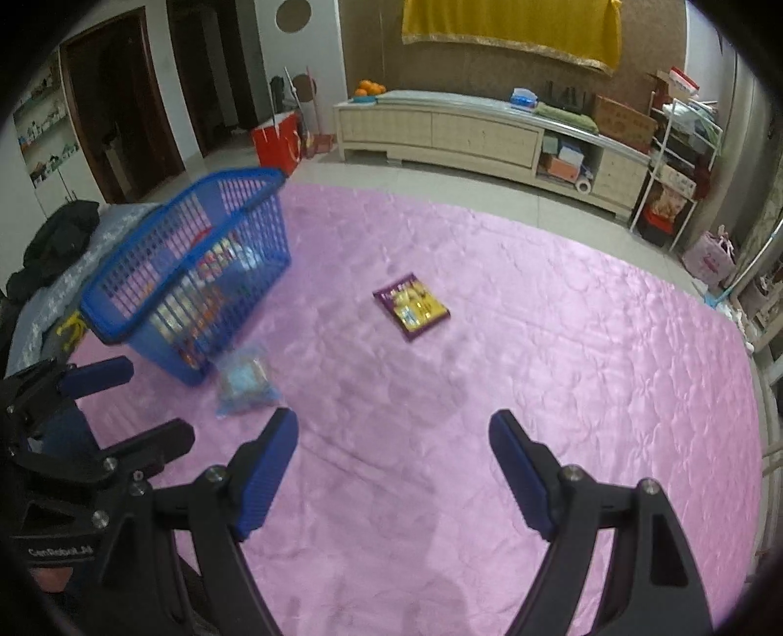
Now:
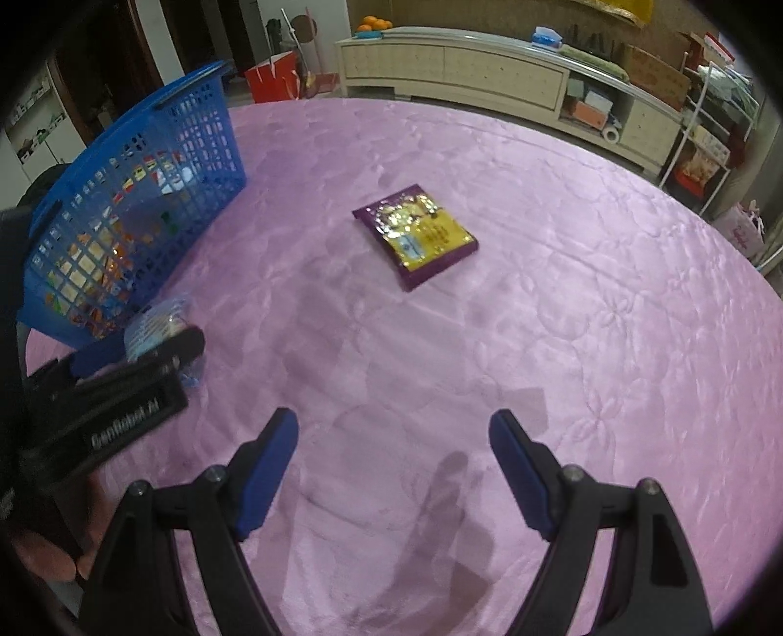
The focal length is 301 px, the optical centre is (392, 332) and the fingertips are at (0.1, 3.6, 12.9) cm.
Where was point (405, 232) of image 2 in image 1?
[406, 307]
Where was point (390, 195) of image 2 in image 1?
[396, 281]
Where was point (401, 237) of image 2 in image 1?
[403, 310]
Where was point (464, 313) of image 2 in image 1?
[442, 355]
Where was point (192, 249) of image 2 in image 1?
[257, 308]
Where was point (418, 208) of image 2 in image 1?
[413, 291]
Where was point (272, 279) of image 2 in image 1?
[324, 334]
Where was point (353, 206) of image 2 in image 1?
[372, 288]
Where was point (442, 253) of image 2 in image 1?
[428, 319]
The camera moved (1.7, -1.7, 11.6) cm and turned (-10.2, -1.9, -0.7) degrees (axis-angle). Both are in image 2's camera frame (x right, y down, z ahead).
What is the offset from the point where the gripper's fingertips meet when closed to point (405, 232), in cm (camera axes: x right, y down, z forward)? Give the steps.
Same point in image 1: (406, 307)
Lens distortion: too large to triangulate
Depth by eye ≈ 16.9 cm
Right of the camera ≈ 0.8 cm
Down from the camera ≈ -5.9 cm
Offset = (right, down, depth) - fingertips = (0.8, -5.9, 16.9) - (0.1, 3.6, 12.9) = (0.7, -9.5, 4.0) cm
Would closing now pinch that exact spot? no
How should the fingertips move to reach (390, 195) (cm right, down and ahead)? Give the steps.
Same point in image 1: (396, 281)
Lens distortion: too large to triangulate
Depth by eye ≈ 18.7 cm
Right of the camera ≈ -0.1 cm
Down from the camera ≈ -9.2 cm
Offset = (right, down, depth) - fingertips = (-0.1, -9.2, 18.7) - (0.1, 3.6, 12.9) = (-0.2, -12.8, 5.8) cm
Would closing now pinch that exact spot? no
